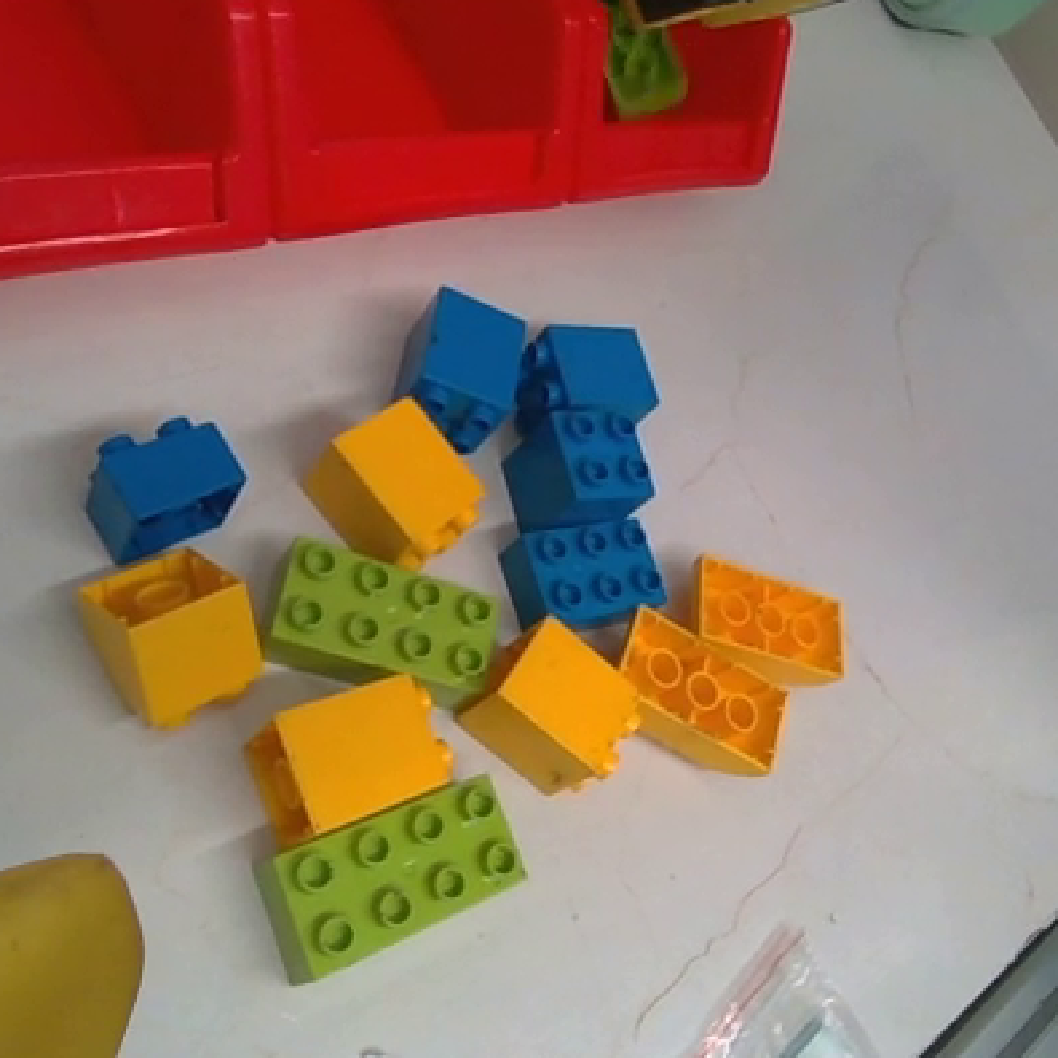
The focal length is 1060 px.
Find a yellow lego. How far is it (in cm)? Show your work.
Pixel: (172, 630)
Endpoints: (108, 667), (247, 597)
Size in the image = √((247 − 108)² + (667 − 597)²) = 156 px
Physical size ≈ 3.8 cm
Distance from the camera = focal length × physical size ÷ size in the image = 1060 × 3.8 ÷ 156 = 25.8 cm
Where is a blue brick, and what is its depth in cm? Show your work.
Pixel: (162, 491)
Endpoints: (90, 513), (230, 454)
Size in the image = √((230 − 90)² + (513 − 454)²) = 152 px
Physical size ≈ 3.9 cm
Distance from the camera = focal length × physical size ÷ size in the image = 1060 × 3.9 ÷ 152 = 27.2 cm
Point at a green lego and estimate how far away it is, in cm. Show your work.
Pixel: (368, 885)
Endpoints: (274, 925), (507, 830)
Size in the image = √((507 − 274)² + (925 − 830)²) = 252 px
Physical size ≈ 6.4 cm
Distance from the camera = focal length × physical size ÷ size in the image = 1060 × 6.4 ÷ 252 = 26.9 cm
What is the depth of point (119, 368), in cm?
30.7
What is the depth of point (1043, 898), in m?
0.425
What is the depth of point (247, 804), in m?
0.278
